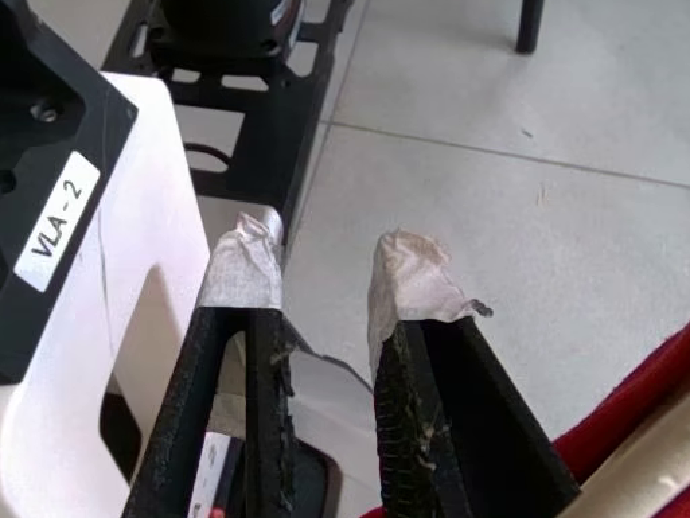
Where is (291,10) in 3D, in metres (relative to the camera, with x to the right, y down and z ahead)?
(-0.037, -0.166, 0.589)

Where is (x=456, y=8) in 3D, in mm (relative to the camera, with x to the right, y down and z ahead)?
(167, -381, 1368)

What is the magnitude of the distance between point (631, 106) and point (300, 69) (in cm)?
74.1

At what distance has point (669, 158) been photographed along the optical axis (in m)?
1.205

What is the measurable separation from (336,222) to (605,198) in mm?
348

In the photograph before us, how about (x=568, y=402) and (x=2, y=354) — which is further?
(x=568, y=402)

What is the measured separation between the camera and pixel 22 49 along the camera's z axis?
0.745 ft

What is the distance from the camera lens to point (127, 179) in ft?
0.826

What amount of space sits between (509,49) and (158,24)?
826 millimetres

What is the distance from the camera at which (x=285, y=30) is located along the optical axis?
589 mm

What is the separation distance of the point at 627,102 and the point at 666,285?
29.9cm

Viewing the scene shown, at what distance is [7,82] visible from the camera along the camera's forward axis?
0.238m

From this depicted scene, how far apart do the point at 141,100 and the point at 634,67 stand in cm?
115.8

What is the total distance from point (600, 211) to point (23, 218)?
3.350ft

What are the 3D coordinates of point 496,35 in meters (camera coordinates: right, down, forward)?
(0.222, -0.331, 1.336)

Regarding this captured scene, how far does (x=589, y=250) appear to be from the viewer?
1120 mm

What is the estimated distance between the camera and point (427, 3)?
1.377m

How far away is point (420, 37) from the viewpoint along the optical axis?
1.335 m

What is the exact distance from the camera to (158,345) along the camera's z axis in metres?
0.348
